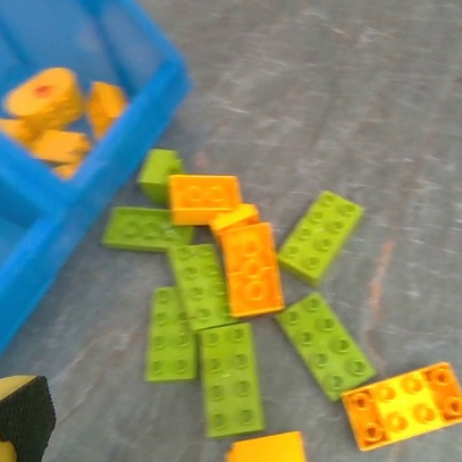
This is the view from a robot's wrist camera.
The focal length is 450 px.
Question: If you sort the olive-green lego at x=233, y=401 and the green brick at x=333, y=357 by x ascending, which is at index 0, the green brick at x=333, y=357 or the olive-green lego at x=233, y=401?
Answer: the olive-green lego

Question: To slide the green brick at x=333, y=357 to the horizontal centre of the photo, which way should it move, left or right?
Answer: left

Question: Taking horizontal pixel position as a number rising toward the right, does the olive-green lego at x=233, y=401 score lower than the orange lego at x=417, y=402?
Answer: yes

